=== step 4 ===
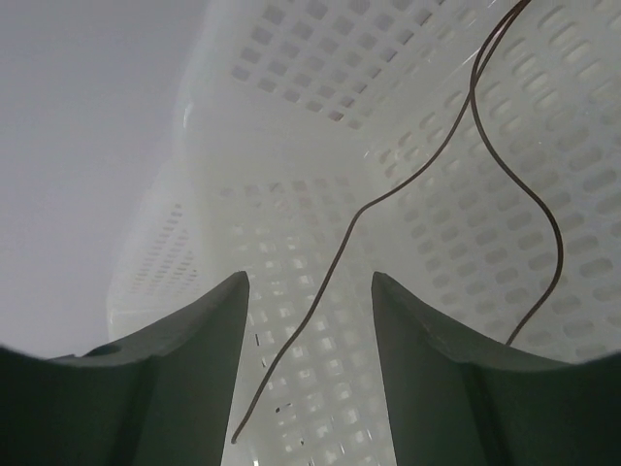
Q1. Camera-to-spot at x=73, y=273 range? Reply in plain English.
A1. The range from the camera to the spot at x=73, y=273 is 35.2 cm.

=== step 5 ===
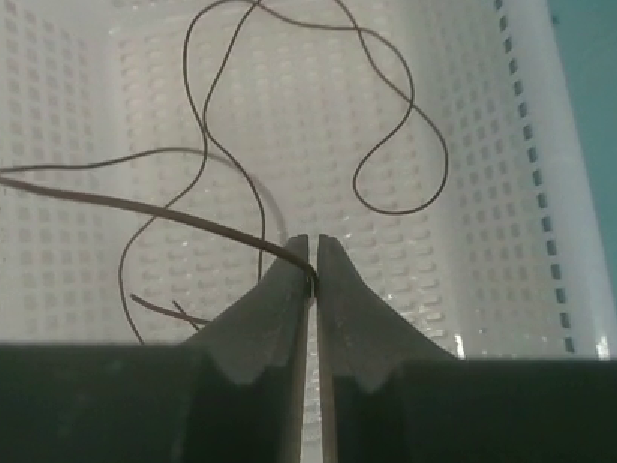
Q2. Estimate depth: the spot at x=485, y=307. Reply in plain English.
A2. The camera is separated from the spot at x=485, y=307 by 31.1 cm.

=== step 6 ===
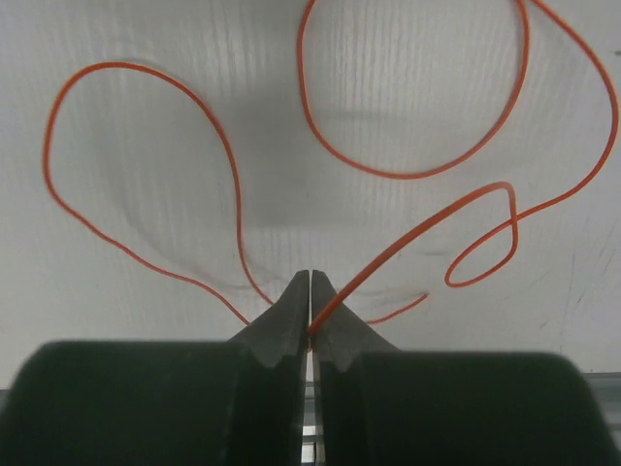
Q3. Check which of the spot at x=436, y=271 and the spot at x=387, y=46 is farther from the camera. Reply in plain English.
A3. In terms of distance to the camera, between the spot at x=436, y=271 and the spot at x=387, y=46 the larger belongs to the spot at x=436, y=271.

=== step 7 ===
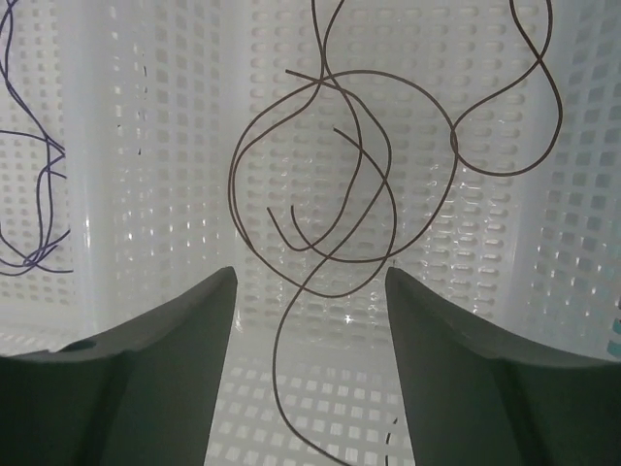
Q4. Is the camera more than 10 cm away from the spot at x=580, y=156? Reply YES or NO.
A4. YES

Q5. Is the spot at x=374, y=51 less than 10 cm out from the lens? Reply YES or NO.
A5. NO

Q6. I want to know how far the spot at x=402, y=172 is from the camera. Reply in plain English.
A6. The depth of the spot at x=402, y=172 is 23.9 cm.

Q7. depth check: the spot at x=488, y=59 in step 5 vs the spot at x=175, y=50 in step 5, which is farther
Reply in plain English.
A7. Between the spot at x=488, y=59 in step 5 and the spot at x=175, y=50 in step 5, the one lying at greater depth is the spot at x=175, y=50 in step 5.

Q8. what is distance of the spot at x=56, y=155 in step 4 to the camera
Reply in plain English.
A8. Seen from the camera, the spot at x=56, y=155 in step 4 lies at a depth of 20.9 cm.

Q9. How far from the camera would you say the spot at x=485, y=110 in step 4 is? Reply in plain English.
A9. The spot at x=485, y=110 in step 4 sits 16.7 cm from the camera.

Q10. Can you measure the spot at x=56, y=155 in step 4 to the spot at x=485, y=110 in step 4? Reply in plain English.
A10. The distance separating the spot at x=56, y=155 in step 4 and the spot at x=485, y=110 in step 4 is roughly 22.4 cm.

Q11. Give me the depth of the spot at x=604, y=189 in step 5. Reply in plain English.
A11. The range from the camera to the spot at x=604, y=189 in step 5 is 34.4 cm.

